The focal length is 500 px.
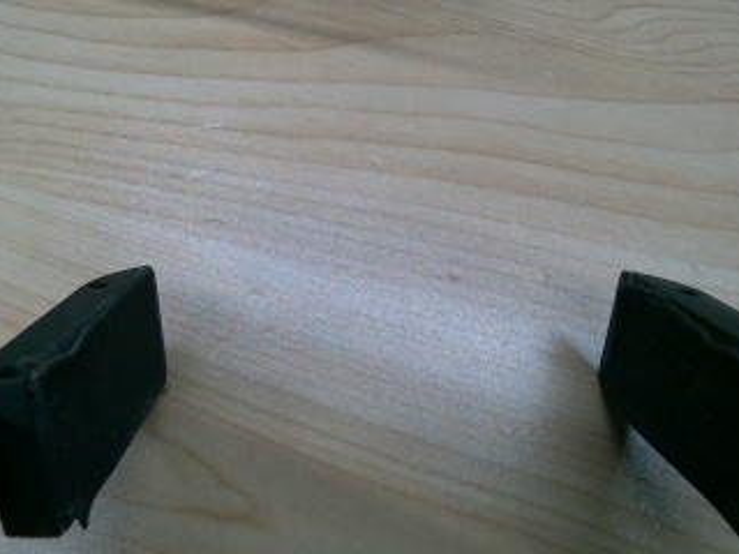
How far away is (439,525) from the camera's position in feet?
0.289

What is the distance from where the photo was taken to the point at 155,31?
138mm

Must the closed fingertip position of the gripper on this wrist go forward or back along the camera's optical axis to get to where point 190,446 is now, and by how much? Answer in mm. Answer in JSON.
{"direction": "back", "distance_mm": 22}

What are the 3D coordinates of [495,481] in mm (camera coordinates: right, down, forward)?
(22, 37, 92)

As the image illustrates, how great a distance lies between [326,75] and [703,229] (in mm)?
99

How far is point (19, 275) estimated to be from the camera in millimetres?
104

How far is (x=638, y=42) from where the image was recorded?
0.145 m

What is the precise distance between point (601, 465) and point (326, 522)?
0.051 m

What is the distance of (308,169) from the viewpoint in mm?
120

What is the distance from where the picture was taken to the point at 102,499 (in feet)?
0.283

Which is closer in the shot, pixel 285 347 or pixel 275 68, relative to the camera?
pixel 285 347

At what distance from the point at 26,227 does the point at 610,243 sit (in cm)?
13.2

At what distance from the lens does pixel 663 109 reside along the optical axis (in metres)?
0.134

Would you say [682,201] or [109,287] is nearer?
[109,287]

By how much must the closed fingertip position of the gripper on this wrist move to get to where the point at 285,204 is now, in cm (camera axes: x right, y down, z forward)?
(-2.1, -2.3, 0.3)

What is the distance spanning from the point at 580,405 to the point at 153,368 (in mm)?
80

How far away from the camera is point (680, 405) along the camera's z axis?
0.075m

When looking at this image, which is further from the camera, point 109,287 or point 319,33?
point 319,33

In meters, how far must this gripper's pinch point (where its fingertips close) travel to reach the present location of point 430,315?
0.013

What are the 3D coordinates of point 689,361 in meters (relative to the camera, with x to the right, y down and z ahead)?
(0.045, 0.012, 0.073)

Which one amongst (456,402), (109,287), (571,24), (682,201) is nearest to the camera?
(109,287)

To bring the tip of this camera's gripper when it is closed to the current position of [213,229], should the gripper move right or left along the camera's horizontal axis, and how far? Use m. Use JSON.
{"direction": "left", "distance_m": 0.037}

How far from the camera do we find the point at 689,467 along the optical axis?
0.242 feet

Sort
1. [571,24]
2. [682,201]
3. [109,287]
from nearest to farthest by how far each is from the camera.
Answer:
1. [109,287]
2. [682,201]
3. [571,24]

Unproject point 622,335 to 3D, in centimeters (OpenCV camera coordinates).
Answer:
(4.2, 1.0, 8.5)

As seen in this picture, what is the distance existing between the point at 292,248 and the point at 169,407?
1.63 inches

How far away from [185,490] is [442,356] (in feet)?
0.177
